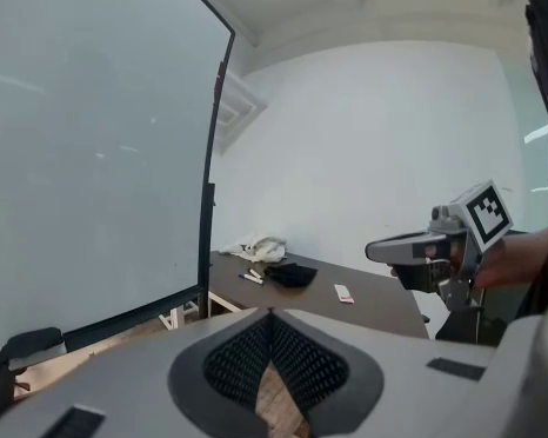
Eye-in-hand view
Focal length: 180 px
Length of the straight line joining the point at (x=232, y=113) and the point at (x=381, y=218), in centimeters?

roughly 163.5 centimeters

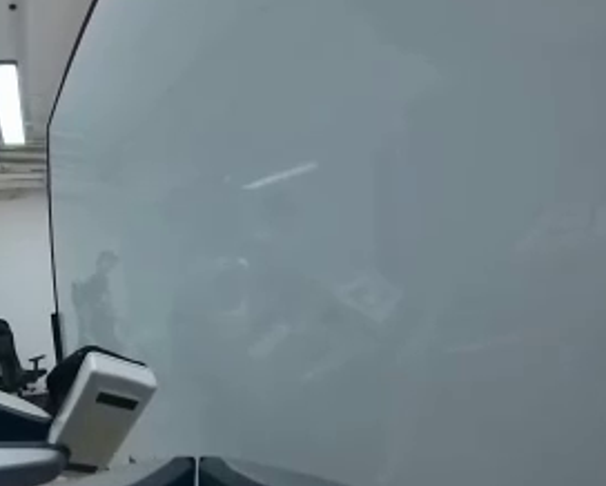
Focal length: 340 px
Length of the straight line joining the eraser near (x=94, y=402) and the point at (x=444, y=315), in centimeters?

roughly 20.9 centimeters

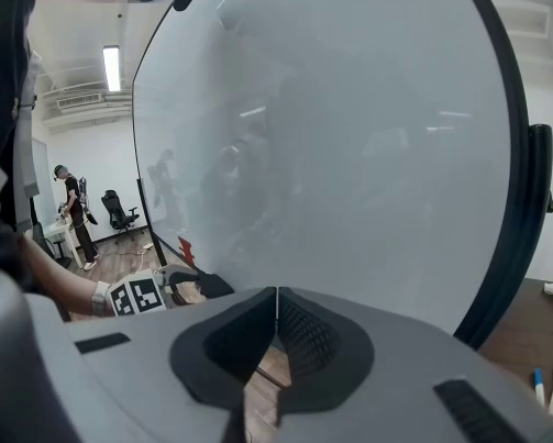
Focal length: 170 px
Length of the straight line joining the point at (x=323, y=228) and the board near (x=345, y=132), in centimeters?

roughly 10.4 centimeters

